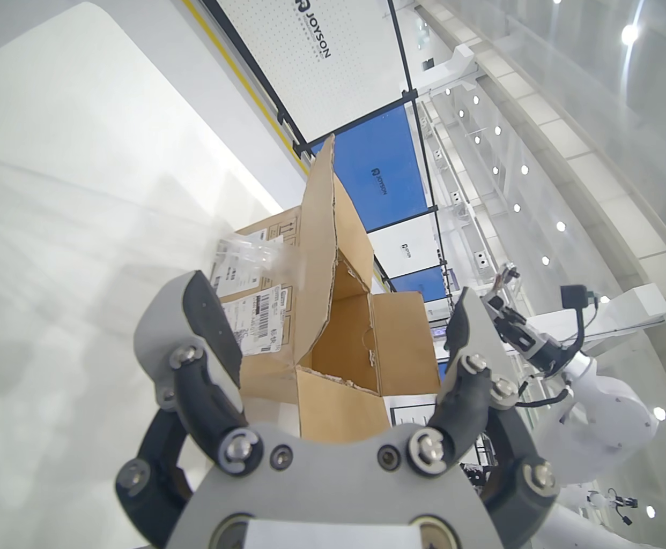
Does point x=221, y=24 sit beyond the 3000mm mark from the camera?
no

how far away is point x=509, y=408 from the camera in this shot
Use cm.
7.6cm.

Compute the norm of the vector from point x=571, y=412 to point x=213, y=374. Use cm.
They're about 51.5cm apart.

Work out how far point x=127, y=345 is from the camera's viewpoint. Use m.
The camera is 0.259m from point x=127, y=345.

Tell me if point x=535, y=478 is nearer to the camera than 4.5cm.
no

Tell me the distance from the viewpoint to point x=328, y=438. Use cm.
Roughly 25.8cm.

